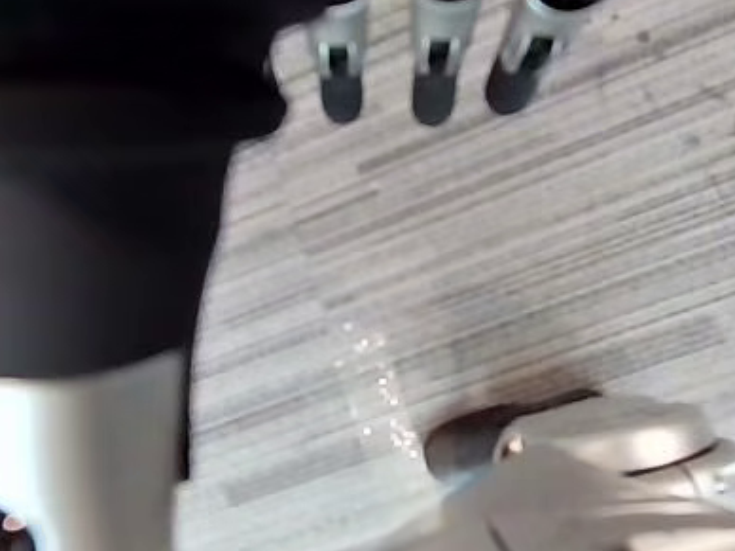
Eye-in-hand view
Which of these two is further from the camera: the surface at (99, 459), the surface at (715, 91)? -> The surface at (715, 91)
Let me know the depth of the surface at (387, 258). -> 23.5 inches
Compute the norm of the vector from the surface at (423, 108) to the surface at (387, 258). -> 13.6 inches
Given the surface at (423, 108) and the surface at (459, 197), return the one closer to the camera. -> The surface at (423, 108)
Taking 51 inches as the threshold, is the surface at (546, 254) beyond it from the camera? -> No
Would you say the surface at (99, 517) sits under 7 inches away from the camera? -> Yes
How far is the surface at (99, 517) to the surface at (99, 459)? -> 0.9 inches
